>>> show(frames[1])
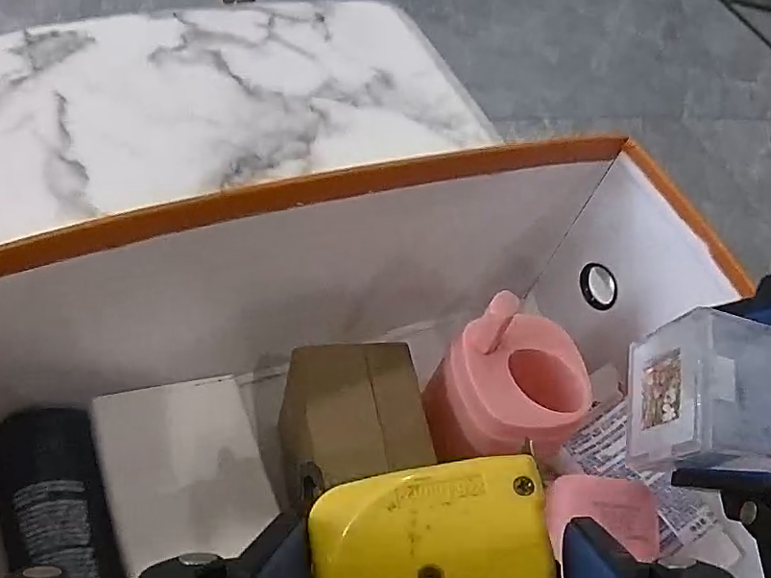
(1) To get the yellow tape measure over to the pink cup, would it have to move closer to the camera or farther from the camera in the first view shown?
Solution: farther
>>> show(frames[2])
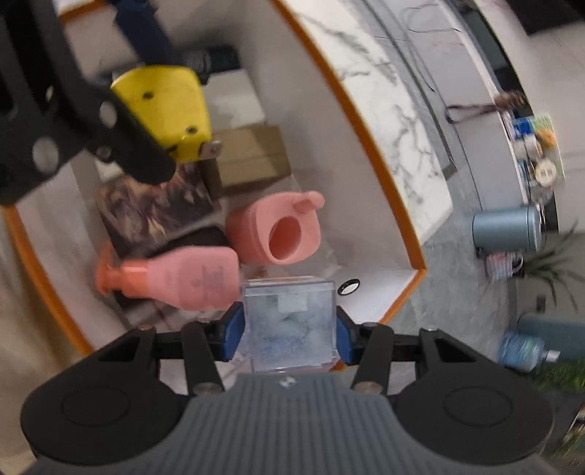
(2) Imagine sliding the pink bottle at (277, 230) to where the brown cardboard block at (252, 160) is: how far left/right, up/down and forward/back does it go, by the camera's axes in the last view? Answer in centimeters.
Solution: left 1.8 centimetres, up 5.1 centimetres and back 0.9 centimetres
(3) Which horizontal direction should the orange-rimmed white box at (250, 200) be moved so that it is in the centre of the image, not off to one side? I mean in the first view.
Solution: right
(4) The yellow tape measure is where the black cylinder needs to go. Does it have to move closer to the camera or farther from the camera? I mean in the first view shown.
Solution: closer
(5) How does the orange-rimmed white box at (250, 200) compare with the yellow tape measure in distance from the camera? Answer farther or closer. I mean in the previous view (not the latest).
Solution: farther
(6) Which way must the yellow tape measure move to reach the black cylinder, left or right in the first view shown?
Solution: left
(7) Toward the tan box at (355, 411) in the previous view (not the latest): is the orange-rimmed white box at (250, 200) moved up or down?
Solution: down
